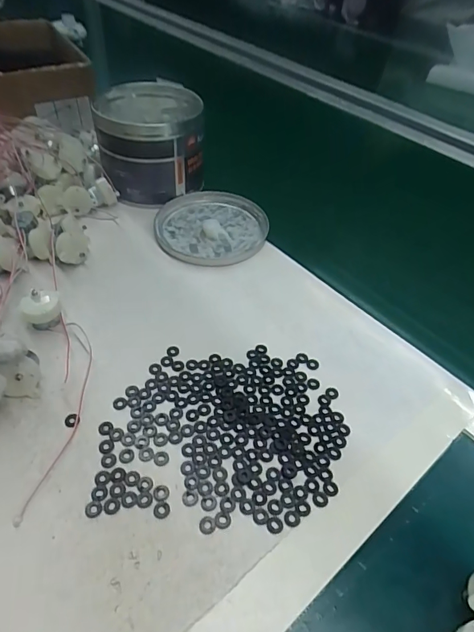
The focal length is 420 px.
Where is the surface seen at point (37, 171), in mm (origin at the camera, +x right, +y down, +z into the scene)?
(-223, -161, 472)

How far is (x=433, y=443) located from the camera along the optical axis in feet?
1.06

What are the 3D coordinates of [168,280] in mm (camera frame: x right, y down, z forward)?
(-71, -37, 439)

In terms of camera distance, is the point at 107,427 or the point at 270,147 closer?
the point at 107,427

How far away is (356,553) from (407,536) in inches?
1.49

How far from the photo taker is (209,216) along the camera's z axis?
510 millimetres

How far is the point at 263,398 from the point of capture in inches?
13.45

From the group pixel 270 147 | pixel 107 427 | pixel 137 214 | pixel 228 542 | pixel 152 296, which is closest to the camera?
pixel 228 542

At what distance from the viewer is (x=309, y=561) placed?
0.26m

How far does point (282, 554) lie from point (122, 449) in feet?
0.42

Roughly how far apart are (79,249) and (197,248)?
0.406 feet

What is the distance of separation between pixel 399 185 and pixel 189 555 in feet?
2.74

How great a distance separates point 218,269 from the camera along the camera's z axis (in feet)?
1.47

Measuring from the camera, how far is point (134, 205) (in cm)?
51.0

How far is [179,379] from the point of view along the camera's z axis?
1.148ft

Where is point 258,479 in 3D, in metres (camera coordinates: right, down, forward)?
(0.015, 0.114, 0.295)

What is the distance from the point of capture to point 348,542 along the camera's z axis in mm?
270

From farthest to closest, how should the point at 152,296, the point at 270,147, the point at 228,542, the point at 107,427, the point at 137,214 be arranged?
1. the point at 270,147
2. the point at 137,214
3. the point at 152,296
4. the point at 107,427
5. the point at 228,542

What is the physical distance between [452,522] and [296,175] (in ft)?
2.93

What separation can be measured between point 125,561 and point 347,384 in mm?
210

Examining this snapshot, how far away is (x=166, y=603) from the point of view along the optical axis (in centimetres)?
24.3

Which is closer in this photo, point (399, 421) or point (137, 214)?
point (399, 421)

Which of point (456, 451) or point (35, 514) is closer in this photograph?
point (35, 514)
